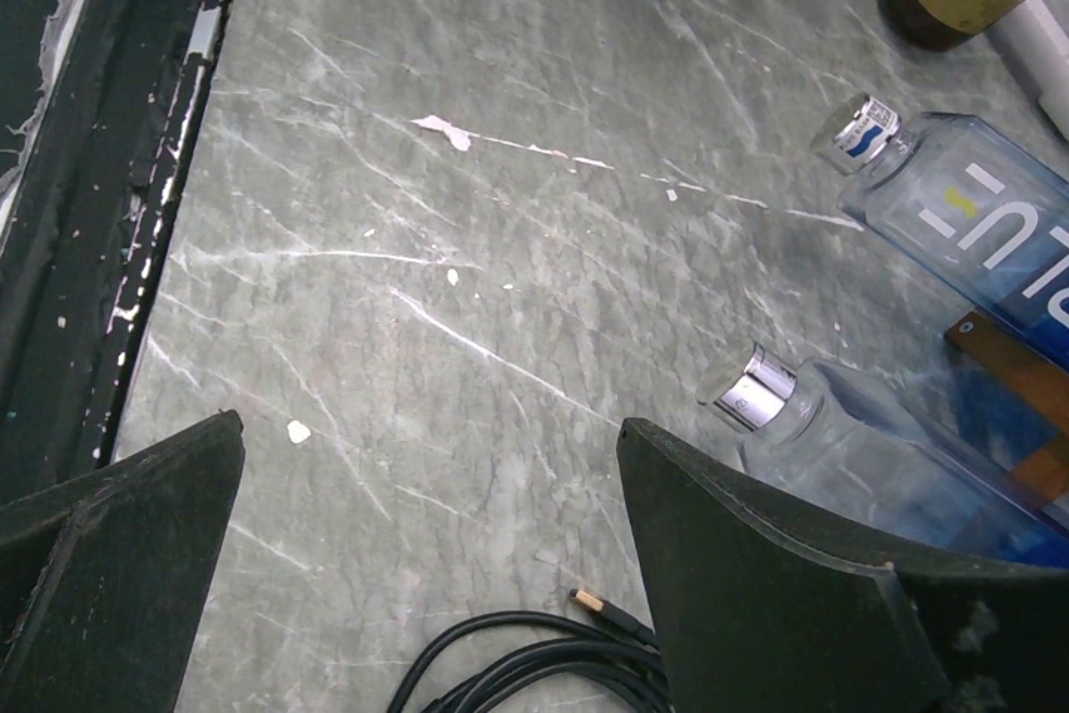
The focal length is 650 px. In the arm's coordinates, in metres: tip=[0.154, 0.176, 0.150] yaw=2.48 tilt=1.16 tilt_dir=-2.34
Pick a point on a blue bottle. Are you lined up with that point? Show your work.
Blue bottle: pixel (949, 192)
Spot straight below the gripper: (365, 484)
Offset right in the image ~ 0.251 m
Offset up in the image ~ 0.126 m
Image right, in the arm's axes = (cos(yaw), sin(yaw)) = (cos(2.48), sin(2.48)) = (-0.789, 0.614)
Image up, in the arm's axes = (-sin(yaw), cos(yaw)) = (-0.614, -0.789)
Move = offset right * image right + offset up * image up = 0.251 * (-0.789, 0.614) + 0.126 * (-0.614, -0.789) = (-0.275, 0.055) m
Goal = tip + move = (0.154, 0.176) + (-0.275, 0.055) = (-0.121, 0.231) m
Distance to move = sqrt((-0.275)**2 + 0.055**2) = 0.280 m
Lined up (within 0.02 m)? 0.280 >= 0.02, so no
